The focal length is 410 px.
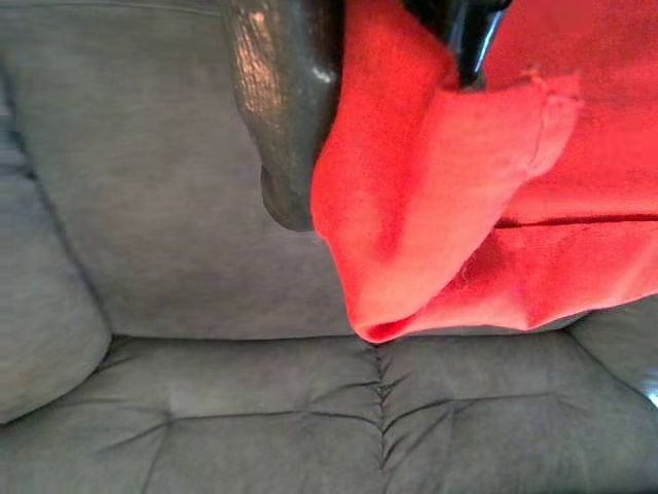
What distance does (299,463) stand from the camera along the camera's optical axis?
2.294 ft

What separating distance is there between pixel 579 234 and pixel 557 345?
0.954m

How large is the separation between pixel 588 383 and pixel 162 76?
0.990m

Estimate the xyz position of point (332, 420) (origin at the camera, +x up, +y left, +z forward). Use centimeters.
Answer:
(-32.0, -0.3, 74.4)

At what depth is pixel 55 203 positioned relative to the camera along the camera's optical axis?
1.428ft

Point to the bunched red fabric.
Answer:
[431, 196]

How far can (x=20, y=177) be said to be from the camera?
1.276 feet

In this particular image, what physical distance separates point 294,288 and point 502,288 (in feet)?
1.750

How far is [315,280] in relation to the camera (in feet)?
1.960

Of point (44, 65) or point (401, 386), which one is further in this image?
point (401, 386)

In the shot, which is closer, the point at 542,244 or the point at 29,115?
the point at 542,244

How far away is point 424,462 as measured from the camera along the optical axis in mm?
765

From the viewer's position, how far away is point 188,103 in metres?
0.378

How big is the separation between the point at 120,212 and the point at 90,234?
0.057 meters

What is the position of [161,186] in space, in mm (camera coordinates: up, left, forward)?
(63, 178, 427)

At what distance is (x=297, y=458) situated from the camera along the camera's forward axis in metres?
0.701

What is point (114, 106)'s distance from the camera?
0.369 metres
